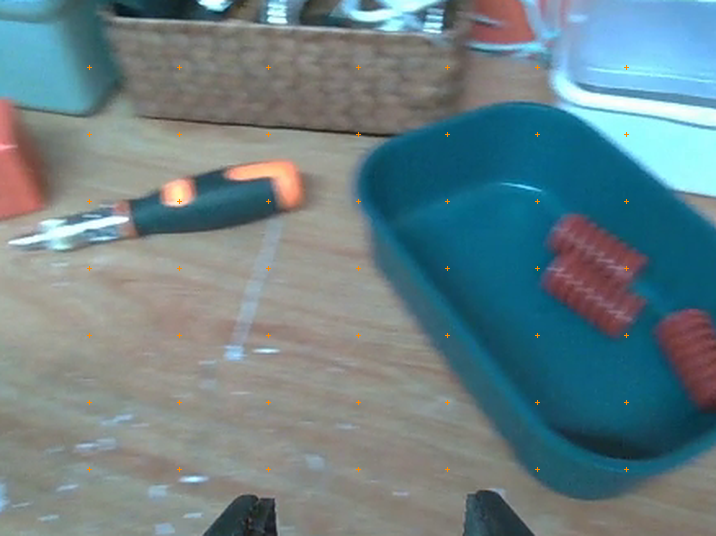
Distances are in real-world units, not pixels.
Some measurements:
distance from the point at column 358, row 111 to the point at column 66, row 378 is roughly 0.27 meters
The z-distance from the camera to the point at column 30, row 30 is 0.45 meters.
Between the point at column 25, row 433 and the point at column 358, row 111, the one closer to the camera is the point at column 25, row 433.
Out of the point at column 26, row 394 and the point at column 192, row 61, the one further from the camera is the point at column 192, row 61.
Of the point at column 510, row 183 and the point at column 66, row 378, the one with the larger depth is the point at column 510, row 183.
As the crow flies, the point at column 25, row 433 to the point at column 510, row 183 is 0.34 meters.
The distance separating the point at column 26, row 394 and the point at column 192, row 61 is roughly 0.26 meters.
